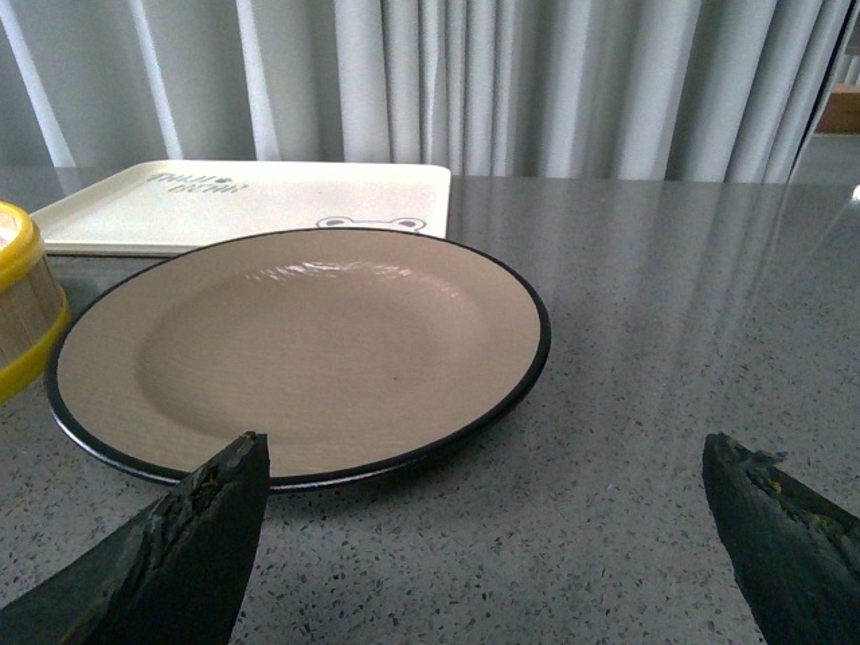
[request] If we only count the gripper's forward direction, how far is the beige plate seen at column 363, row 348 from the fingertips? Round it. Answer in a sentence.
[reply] Along the gripper's pointing direction, the beige plate lies ahead of the fingertips by 0.16 m.
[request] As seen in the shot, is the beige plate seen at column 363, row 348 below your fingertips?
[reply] No.
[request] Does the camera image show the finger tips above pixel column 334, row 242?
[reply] No.
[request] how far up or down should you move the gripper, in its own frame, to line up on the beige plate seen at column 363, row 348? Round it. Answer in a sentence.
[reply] The TCP, moving up or down in the tool frame to center on the beige plate seen at column 363, row 348, needs to go 0.08 m down.
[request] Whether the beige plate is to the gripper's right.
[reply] No.
